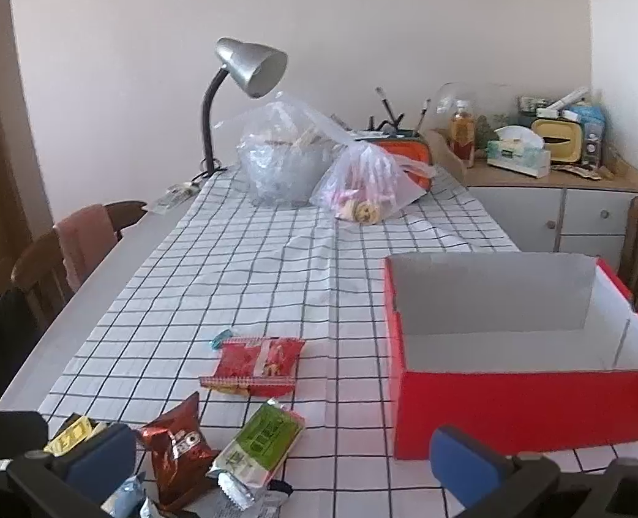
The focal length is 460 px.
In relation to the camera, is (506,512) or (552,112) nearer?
(506,512)

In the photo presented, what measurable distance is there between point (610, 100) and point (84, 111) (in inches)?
65.95

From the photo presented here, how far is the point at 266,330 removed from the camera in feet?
1.93

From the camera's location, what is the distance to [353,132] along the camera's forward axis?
1.02m

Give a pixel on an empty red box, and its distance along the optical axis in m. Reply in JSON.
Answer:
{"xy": [528, 346], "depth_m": 0.517}

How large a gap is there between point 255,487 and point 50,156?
1411 millimetres

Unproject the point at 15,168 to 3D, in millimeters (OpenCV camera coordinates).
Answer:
(-1887, -640, 2386)

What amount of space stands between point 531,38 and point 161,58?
1139 millimetres

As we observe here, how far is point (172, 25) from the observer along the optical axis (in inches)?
46.40

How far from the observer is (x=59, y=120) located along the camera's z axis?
1266mm

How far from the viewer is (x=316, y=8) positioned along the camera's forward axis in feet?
3.90

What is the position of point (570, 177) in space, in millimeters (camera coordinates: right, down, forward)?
(710, -251, 1140)

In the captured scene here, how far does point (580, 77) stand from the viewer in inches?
49.80

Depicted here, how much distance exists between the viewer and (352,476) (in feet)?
1.21

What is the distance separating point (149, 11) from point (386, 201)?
0.93 m

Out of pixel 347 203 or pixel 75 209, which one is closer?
pixel 347 203

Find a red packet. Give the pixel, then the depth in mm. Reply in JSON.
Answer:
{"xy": [257, 365], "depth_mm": 468}

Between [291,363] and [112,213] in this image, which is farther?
[112,213]

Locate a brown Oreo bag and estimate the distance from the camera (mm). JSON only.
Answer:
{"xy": [179, 450], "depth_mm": 345}

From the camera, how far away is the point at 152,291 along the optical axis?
2.305 ft
